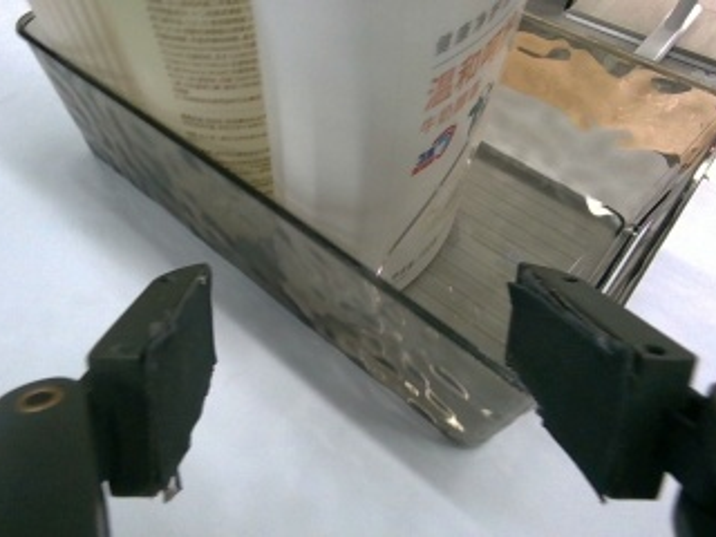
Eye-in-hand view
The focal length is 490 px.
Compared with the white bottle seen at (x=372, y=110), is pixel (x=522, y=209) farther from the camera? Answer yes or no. Yes.
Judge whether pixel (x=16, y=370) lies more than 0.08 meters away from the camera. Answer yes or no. Yes.
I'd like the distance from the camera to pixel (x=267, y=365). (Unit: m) Around 0.207 meters.
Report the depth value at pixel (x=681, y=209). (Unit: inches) Around 6.4 inches.
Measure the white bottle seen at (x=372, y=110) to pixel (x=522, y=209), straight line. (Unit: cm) Around 15.8 centimeters.
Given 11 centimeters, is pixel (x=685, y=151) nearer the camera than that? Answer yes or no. No.
